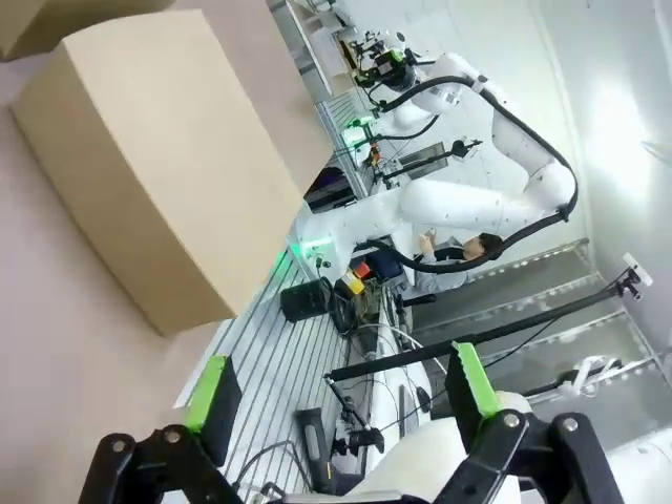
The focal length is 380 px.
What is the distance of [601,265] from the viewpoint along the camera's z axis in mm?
3571

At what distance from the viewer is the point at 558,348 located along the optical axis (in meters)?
3.178

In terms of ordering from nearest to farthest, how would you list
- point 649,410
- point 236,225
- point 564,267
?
point 236,225, point 649,410, point 564,267

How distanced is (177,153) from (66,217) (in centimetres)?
10.5

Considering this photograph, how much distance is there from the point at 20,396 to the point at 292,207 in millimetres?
346

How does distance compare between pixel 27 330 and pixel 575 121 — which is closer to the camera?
pixel 27 330

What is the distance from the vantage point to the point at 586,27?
7.318 feet

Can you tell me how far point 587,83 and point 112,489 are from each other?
3.754 metres

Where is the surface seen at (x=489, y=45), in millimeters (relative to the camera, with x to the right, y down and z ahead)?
(1441, -1983, 2980)

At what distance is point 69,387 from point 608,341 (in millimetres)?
4004

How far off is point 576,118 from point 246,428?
388.8 centimetres

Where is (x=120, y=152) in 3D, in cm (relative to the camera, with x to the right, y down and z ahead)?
(-14.0, -6.8, 21.4)

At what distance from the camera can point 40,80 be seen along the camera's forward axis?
185mm

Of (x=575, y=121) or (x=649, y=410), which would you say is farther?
(x=575, y=121)

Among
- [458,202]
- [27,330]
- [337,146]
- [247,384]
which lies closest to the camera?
[27,330]

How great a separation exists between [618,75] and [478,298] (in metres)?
2.703

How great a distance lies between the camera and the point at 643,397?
2364mm

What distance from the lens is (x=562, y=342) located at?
3186mm

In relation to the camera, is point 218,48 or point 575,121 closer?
point 218,48

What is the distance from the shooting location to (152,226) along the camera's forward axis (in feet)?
0.806

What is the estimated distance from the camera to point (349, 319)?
1096 mm

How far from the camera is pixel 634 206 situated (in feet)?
8.566

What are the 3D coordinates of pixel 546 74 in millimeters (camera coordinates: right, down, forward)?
(2024, -1764, 2970)
